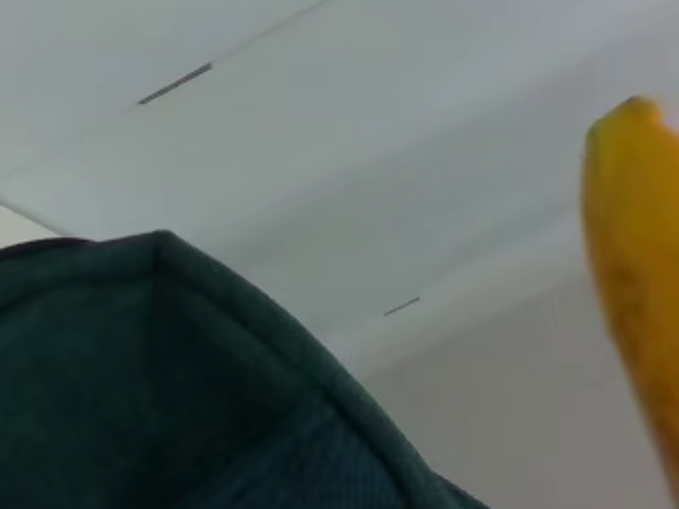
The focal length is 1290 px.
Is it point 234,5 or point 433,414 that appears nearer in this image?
point 234,5

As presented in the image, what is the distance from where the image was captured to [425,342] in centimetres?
148.5

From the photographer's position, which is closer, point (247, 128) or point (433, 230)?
point (247, 128)

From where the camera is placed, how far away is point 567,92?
0.905 meters

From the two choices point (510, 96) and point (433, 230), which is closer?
point (510, 96)

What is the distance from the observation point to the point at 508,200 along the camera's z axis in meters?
1.094

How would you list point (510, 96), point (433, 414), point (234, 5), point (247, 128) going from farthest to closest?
point (433, 414), point (510, 96), point (247, 128), point (234, 5)

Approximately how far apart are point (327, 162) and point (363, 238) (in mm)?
192

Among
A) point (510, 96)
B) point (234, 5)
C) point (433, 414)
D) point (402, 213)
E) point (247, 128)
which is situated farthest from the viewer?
point (433, 414)

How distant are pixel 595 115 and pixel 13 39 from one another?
0.539m

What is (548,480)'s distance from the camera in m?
1.497

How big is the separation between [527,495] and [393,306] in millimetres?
357

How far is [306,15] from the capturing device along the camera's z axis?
63.6 cm

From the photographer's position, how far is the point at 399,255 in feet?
3.648

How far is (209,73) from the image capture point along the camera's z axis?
0.652 meters

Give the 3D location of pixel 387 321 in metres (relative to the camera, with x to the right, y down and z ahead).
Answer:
(0.048, 0.067, 1.314)

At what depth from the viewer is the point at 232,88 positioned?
2.229ft

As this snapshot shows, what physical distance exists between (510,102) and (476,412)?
696 mm

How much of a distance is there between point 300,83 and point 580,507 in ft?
3.001

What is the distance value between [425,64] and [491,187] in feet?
0.989

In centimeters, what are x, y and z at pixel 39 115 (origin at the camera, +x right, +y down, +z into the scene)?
(-14.6, -6.8, 61.7)

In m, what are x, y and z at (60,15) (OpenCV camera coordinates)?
(-0.118, -0.102, 0.540)

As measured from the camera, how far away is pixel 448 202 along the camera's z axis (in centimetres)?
103.3
